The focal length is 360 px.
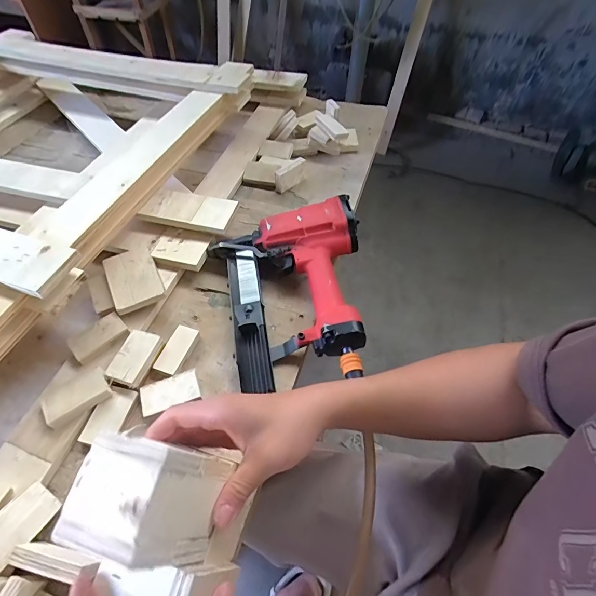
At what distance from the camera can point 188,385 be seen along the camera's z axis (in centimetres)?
46.4

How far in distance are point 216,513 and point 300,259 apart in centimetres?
36.0

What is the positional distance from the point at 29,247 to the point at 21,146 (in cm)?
58.5

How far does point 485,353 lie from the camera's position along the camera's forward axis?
383 mm

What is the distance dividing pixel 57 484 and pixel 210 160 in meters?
0.686

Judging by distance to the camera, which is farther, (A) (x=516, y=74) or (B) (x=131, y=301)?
(A) (x=516, y=74)

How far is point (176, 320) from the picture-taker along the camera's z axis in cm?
54.4

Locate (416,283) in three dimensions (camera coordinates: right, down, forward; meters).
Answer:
(0.478, -0.060, 1.457)

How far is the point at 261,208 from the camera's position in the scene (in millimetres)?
702

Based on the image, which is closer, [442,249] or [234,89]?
[234,89]

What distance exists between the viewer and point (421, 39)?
1990mm

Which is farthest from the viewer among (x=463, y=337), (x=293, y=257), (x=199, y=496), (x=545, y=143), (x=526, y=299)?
(x=545, y=143)

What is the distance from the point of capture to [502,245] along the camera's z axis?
1510 mm

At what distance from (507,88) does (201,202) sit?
5.446ft

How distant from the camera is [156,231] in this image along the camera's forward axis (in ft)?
2.054

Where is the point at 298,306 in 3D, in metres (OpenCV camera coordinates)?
(0.000, 0.013, 0.555)

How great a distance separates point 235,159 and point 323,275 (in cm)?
40.9

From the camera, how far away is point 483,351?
386 millimetres

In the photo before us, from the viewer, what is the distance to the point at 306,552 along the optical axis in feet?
1.617

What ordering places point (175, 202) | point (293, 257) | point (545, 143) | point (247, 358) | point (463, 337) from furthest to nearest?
point (545, 143)
point (463, 337)
point (175, 202)
point (293, 257)
point (247, 358)

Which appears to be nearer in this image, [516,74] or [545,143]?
[516,74]

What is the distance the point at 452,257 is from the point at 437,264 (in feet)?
0.222

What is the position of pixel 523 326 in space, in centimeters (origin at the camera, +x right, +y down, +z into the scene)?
(78.1, 10.0, 125.2)
